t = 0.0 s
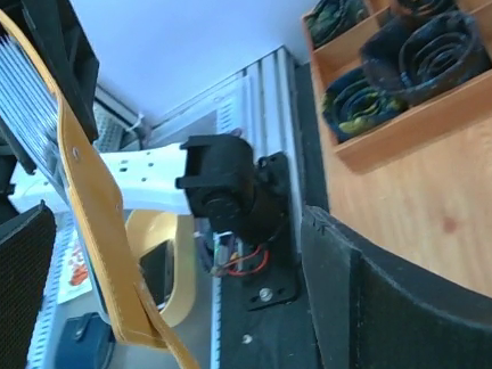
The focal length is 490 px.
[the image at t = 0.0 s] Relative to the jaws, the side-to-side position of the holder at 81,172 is 0.04m to the left.
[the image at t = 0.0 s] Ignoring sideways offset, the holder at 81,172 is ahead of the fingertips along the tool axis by 0.04m.
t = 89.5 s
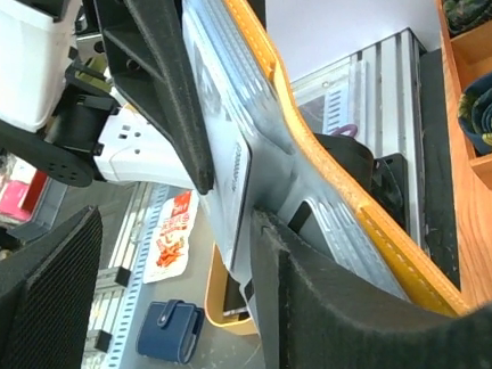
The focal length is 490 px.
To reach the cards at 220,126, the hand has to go right.
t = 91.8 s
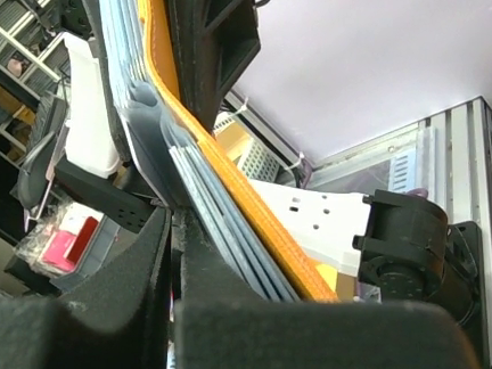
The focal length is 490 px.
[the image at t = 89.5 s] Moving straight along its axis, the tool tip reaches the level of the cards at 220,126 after 0.01m.
